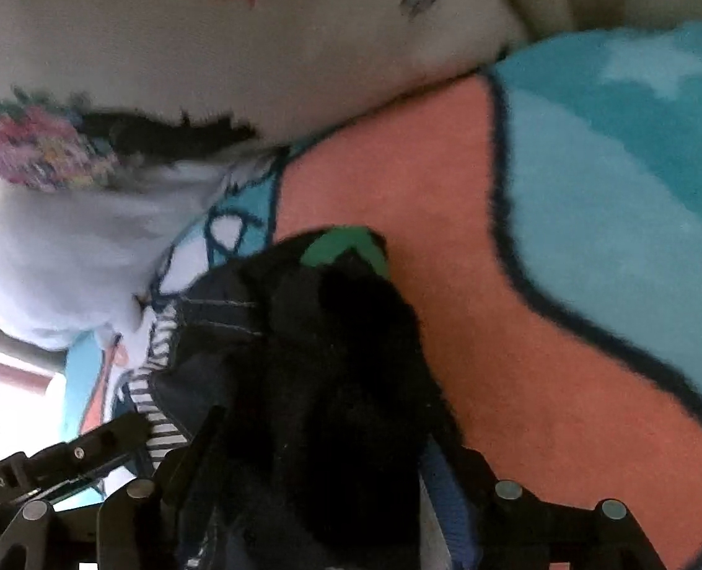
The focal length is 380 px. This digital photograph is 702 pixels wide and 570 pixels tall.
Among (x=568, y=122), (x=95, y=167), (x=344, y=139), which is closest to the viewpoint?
(x=568, y=122)

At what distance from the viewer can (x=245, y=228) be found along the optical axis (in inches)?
9.14

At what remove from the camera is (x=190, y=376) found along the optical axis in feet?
0.394

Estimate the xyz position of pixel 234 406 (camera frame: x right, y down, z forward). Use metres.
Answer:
(-0.034, 0.036, 0.105)

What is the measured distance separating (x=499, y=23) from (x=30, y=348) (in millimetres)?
654

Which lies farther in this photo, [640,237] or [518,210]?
[518,210]

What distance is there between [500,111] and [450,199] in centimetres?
5.0

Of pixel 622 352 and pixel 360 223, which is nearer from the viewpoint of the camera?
pixel 622 352

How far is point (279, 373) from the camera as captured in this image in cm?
10.8

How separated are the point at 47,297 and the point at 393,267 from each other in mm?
298

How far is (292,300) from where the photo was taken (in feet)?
0.383

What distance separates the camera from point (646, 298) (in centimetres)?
10.3

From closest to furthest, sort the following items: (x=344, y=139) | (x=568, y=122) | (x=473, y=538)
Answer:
1. (x=473, y=538)
2. (x=568, y=122)
3. (x=344, y=139)

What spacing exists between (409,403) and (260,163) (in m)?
0.199

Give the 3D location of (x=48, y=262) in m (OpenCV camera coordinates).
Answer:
(-0.241, -0.023, 0.236)

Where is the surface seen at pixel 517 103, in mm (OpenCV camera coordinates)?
(76, -82, 147)

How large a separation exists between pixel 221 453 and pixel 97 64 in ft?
0.435

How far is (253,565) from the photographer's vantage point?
94 millimetres

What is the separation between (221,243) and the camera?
244mm

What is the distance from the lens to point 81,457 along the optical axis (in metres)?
0.132

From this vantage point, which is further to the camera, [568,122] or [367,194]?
[367,194]

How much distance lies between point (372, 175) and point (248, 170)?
10.5 centimetres

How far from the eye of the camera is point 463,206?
0.152 metres
